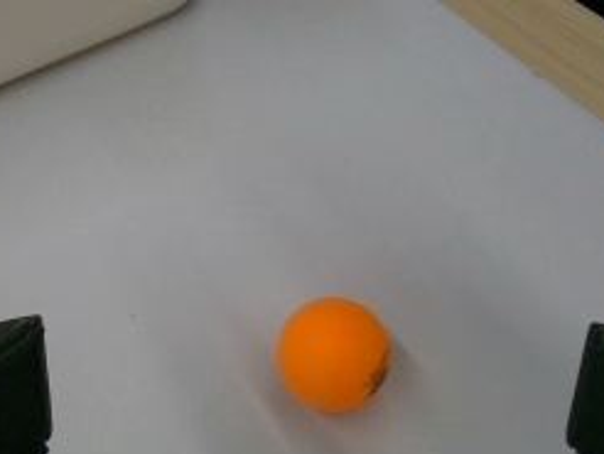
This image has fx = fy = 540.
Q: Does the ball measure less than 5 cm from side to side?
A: Yes.
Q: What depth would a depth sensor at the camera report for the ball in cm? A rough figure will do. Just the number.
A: 17
